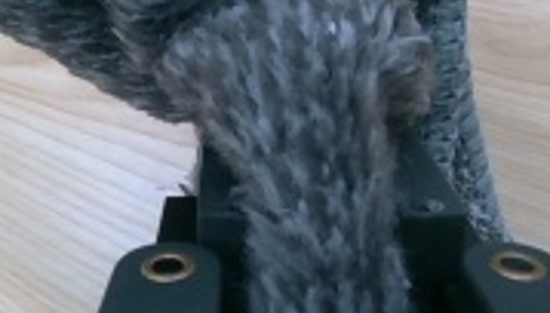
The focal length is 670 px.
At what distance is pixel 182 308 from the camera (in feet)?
0.220

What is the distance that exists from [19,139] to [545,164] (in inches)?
5.96

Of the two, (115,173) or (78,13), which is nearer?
(78,13)

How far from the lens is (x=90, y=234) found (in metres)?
0.183

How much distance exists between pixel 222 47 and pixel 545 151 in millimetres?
128

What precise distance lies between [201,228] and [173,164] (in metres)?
0.114

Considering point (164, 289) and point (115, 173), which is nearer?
point (164, 289)

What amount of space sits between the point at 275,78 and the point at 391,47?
0.015 metres

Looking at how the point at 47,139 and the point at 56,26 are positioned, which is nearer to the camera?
the point at 56,26

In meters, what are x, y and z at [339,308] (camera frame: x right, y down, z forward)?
(0.007, 0.016, 0.071)

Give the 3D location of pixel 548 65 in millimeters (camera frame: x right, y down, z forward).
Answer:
(78, -26, 192)

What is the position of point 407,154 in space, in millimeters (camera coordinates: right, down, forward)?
(17, 0, 88)

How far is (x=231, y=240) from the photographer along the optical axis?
79mm

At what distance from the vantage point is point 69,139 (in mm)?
201

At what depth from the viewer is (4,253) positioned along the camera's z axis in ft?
0.603

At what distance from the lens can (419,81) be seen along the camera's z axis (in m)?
0.084

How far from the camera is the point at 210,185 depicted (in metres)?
0.083

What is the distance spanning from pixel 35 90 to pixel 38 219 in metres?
0.047

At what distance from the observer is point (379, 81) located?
0.262 feet

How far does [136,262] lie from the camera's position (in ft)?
0.242
